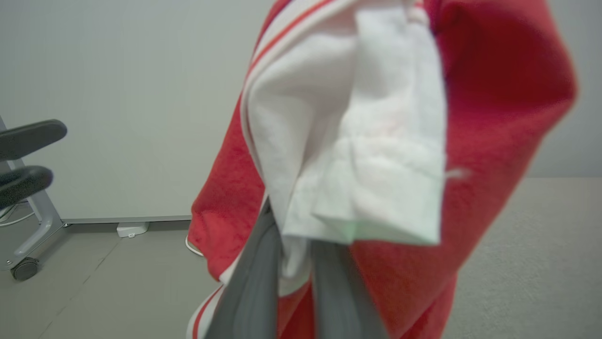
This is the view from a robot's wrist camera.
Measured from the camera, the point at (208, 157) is 695 mm away.
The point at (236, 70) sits 591 mm from the camera.
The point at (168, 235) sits 810 mm from the camera.
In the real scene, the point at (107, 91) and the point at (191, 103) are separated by 216 mm, point to point.
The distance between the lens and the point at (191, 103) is 620 mm.
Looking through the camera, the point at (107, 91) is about 589 mm away.
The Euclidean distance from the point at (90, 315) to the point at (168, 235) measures 298 mm.
